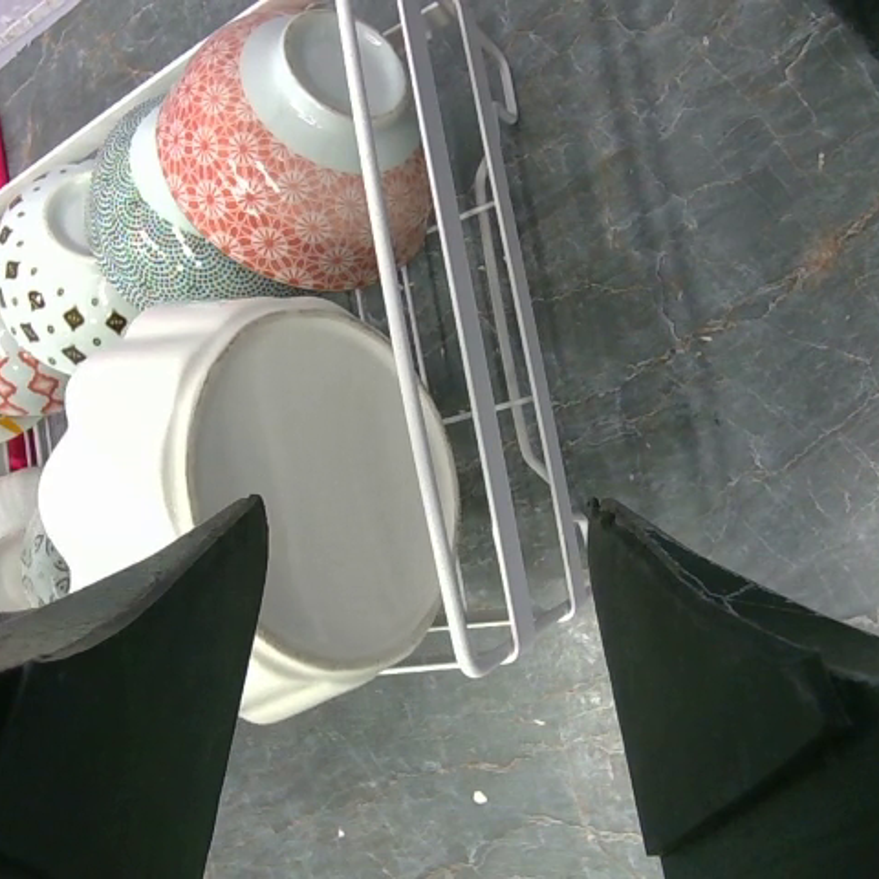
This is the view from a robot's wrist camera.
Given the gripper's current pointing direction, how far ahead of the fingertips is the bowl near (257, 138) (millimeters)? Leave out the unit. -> 153
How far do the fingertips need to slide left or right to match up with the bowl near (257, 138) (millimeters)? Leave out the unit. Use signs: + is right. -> -58
